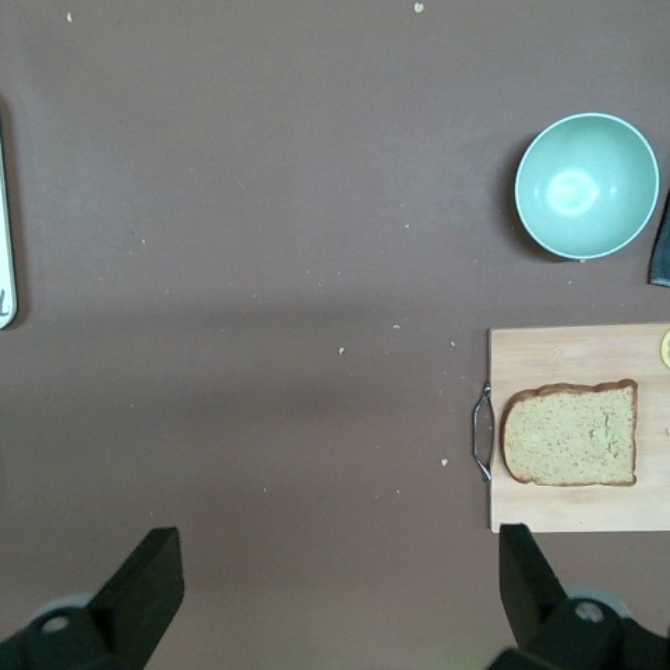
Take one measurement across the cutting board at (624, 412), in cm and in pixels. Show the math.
True size: about 23.3 cm
Endpoints: (624, 325), (624, 529)
Size in the image = 529 - 325 = 204 px
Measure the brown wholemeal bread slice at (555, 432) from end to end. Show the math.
True size: about 13.8 cm
Endpoints: (501, 432), (634, 432)
Size in the image = 634 - 501 = 133 px
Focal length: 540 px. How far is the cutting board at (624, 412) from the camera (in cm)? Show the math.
Distance = focal length * true size / size in the image = 540 * 23.3 / 204 = 61.7 cm
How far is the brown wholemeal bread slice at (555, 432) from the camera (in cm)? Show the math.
Distance = focal length * true size / size in the image = 540 * 13.8 / 133 = 56.0 cm
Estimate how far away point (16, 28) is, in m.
0.56
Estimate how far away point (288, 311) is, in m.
0.59
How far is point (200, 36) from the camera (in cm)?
55.0
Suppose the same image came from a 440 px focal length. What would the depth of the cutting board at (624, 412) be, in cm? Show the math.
Distance = focal length * true size / size in the image = 440 * 23.3 / 204 = 50.3 cm
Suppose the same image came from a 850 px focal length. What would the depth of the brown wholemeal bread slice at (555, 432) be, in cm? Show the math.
Distance = focal length * true size / size in the image = 850 * 13.8 / 133 = 88.2 cm
